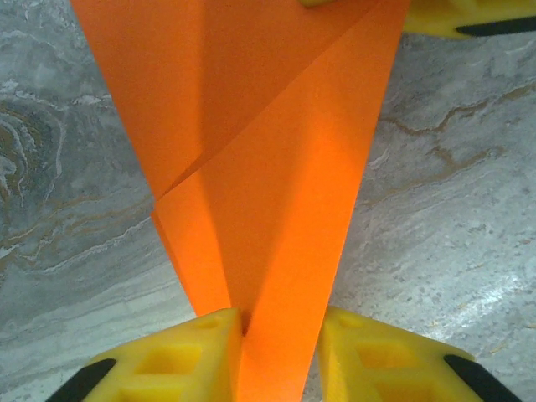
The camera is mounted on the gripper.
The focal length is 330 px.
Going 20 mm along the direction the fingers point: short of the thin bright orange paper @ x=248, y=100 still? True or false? true
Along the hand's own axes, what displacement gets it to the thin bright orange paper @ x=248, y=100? left: 9 mm; up: 55 mm; forward: 41 mm
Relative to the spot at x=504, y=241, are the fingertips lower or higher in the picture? lower
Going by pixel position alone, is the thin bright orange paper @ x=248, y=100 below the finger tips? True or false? false
